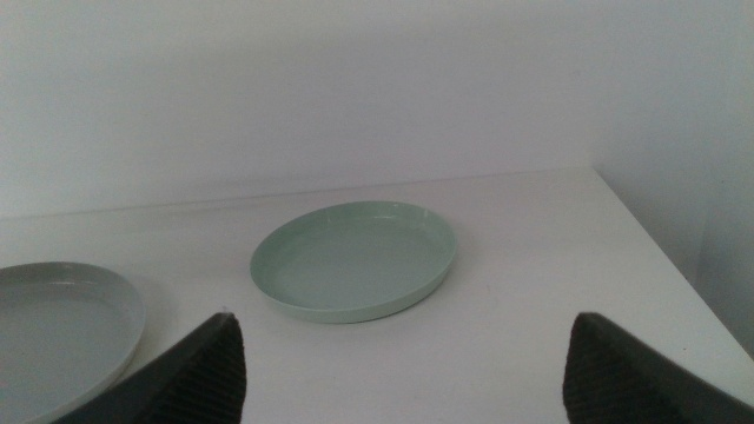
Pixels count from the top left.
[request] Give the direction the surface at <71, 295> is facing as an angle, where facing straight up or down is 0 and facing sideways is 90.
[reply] 25°
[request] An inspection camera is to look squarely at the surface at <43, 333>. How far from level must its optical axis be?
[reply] 89°
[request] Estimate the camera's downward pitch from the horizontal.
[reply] 26°
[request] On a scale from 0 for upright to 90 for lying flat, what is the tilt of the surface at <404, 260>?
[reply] 89°
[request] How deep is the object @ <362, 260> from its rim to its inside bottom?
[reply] 1.6 cm
